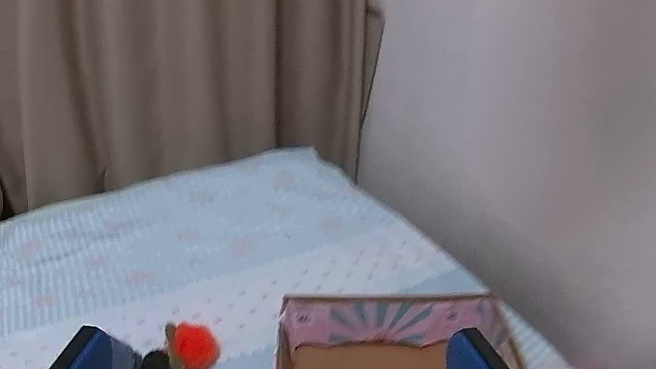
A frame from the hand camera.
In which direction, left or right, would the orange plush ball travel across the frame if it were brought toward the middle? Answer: Right
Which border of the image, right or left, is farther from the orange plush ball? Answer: Right
